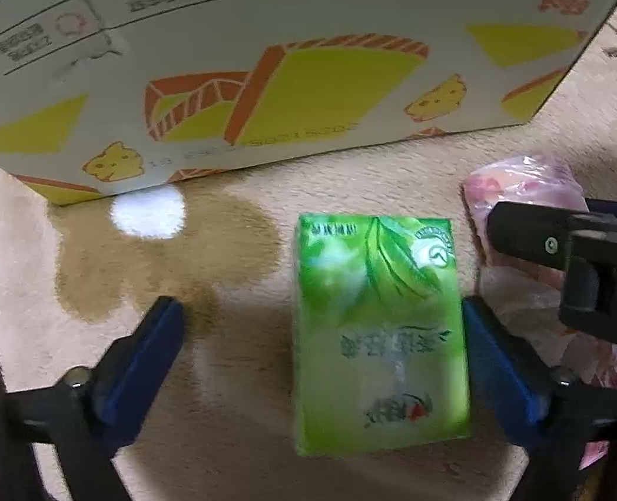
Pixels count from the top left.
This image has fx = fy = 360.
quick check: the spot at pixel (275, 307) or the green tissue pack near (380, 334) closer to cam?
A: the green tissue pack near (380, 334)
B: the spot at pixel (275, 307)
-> A
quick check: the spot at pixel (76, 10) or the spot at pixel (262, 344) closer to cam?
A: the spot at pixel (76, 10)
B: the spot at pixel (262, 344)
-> A
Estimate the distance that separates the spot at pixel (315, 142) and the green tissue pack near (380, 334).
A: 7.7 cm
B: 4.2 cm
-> A
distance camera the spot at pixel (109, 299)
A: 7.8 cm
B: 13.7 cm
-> B
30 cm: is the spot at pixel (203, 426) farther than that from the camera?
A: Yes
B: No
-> B
